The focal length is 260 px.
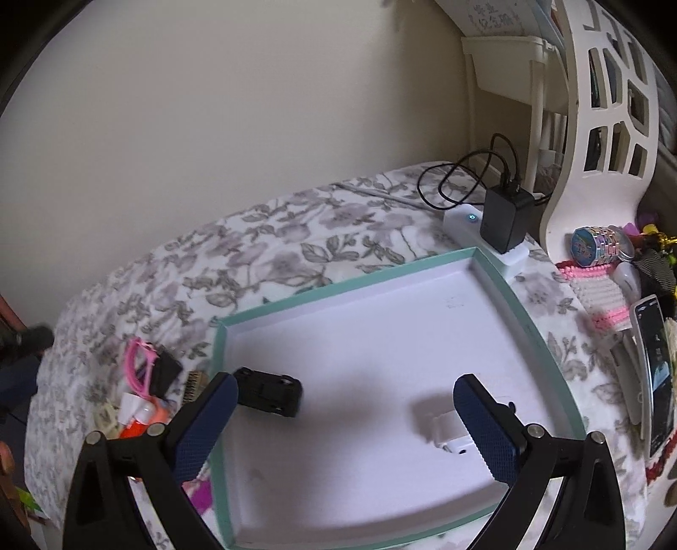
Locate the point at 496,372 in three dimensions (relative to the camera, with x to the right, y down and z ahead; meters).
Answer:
(0.136, 0.066, 0.196)

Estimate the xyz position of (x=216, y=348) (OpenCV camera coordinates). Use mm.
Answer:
(-129, 51, 241)

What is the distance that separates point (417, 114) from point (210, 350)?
0.550 meters

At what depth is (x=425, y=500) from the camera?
0.476ft

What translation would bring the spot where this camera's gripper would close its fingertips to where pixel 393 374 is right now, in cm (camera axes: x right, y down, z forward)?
(4.3, 3.0, 9.0)

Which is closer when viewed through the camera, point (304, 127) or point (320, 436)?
point (320, 436)

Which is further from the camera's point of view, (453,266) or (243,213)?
(243,213)

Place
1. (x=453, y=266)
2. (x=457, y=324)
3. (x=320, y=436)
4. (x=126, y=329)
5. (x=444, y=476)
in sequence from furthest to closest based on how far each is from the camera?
(x=126, y=329), (x=453, y=266), (x=457, y=324), (x=320, y=436), (x=444, y=476)

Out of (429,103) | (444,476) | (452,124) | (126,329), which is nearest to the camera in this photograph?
(444,476)

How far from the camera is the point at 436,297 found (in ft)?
0.850

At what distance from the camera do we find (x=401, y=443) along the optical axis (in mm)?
179

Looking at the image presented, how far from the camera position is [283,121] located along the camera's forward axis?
1.298 ft

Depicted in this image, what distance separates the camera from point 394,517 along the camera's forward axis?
0.141m

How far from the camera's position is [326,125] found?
41.5 cm

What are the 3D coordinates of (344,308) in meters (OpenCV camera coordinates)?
(0.002, 0.011, 0.274)

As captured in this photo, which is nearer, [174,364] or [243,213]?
[174,364]

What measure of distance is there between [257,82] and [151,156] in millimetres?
262

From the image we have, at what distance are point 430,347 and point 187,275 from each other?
0.390 m

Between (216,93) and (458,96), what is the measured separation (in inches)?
18.89

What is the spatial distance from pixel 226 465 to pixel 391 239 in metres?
0.316

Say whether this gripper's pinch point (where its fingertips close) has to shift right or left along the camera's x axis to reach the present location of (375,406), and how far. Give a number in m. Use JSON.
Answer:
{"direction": "right", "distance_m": 0.026}

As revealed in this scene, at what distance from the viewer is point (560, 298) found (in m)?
0.222

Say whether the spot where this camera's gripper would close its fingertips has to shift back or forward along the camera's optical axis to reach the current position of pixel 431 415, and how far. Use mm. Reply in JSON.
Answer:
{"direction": "forward", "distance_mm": 59}

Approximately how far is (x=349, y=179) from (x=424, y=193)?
0.588 ft

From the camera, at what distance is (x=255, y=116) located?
376 mm

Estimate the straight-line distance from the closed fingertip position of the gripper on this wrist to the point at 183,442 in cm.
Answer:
8.6

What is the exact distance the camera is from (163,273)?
0.416 meters
